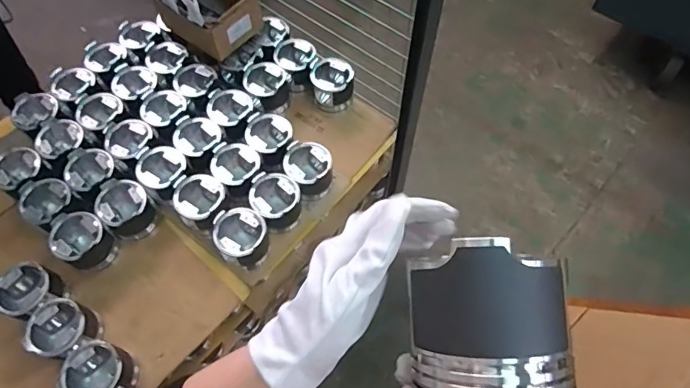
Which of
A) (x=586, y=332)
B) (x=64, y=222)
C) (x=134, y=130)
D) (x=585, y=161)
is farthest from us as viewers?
(x=585, y=161)

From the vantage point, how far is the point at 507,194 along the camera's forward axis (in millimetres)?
1683

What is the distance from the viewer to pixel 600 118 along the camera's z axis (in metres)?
1.839

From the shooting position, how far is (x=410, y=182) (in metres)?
1.614

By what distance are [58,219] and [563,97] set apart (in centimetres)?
179.3

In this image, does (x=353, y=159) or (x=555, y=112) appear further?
(x=555, y=112)

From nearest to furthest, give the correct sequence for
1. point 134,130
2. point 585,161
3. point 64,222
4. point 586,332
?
point 64,222, point 134,130, point 586,332, point 585,161

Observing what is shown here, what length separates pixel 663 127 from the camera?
180.9 cm

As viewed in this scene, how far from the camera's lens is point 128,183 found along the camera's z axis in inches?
37.29

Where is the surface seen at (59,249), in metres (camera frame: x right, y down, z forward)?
(-0.528, 0.103, 0.858)

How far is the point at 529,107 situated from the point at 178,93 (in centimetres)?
134.8

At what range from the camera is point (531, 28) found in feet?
6.531

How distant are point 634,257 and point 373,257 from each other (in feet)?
5.269

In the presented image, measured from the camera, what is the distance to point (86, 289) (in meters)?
0.928

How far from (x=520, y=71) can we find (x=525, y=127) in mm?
299

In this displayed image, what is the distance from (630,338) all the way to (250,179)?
36.65 inches

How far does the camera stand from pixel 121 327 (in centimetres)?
91.0

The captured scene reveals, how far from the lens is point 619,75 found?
6.442 ft

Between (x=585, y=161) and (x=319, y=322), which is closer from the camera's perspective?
(x=319, y=322)

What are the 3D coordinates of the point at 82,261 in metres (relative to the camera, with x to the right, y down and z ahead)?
(-0.496, 0.128, 0.877)

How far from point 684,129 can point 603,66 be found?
39.9 cm

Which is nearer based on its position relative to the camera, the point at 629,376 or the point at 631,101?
the point at 629,376

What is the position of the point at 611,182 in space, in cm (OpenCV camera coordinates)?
(96.7, -4.2, 170.0)
